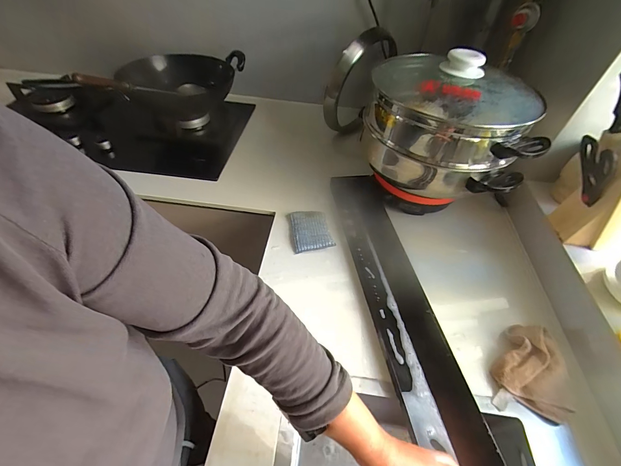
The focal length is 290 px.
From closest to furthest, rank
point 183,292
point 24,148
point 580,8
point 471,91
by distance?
1. point 24,148
2. point 183,292
3. point 471,91
4. point 580,8

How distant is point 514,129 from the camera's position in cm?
50.8

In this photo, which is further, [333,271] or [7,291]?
[333,271]

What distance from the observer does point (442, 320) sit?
0.562 m

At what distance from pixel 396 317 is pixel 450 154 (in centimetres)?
34.1

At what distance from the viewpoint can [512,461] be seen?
0.471 m

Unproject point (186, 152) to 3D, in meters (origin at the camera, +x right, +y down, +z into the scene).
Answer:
(-0.373, -0.242, 0.887)

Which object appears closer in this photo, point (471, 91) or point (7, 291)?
point (7, 291)

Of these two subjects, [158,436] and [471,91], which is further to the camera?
[471,91]

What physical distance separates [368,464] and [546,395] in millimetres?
345

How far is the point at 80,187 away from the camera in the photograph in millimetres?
173

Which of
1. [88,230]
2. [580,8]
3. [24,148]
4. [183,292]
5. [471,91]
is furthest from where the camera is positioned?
[580,8]

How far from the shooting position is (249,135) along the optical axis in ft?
3.598

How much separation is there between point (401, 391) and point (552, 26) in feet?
3.004

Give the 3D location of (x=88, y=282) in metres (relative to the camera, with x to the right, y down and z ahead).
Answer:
(-0.138, 0.031, 0.183)

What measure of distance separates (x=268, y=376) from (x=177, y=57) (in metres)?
0.984

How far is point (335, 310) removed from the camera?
565mm

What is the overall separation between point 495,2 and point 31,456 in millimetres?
1126

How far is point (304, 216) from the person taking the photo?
709mm

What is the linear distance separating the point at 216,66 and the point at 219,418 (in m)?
0.945

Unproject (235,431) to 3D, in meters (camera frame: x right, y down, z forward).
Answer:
(-0.111, 0.293, 0.434)

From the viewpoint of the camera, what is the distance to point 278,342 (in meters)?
0.291

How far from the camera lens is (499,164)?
0.577m
